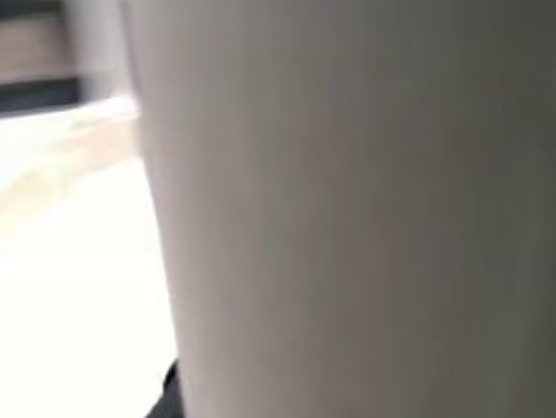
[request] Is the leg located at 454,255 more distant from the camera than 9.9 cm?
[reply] no
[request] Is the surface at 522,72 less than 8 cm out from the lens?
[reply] yes
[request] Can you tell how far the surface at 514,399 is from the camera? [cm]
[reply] 4.5 cm
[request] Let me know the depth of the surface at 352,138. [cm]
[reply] 4.2 cm
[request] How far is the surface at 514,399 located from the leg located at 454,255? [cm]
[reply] 1.2 cm
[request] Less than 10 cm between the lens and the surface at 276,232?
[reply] yes
